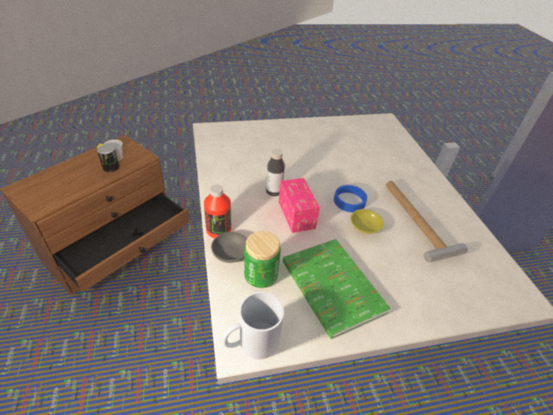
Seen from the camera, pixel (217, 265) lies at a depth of 89.4 centimeters.
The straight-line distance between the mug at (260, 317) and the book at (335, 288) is 18.4 centimeters.
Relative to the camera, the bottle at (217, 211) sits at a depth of 89.1 centimeters.
